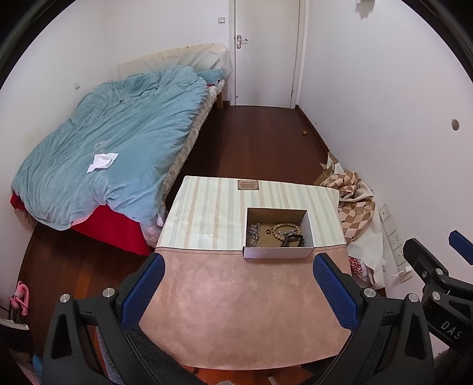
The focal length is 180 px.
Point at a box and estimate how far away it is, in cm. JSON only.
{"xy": [268, 249], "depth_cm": 42.1}
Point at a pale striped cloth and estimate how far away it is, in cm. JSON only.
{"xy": [206, 218], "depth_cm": 55.8}
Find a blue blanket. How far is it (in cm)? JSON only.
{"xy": [140, 118], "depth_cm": 79.7}
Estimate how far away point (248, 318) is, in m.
0.366
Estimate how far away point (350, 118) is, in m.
1.066
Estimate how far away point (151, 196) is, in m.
0.538
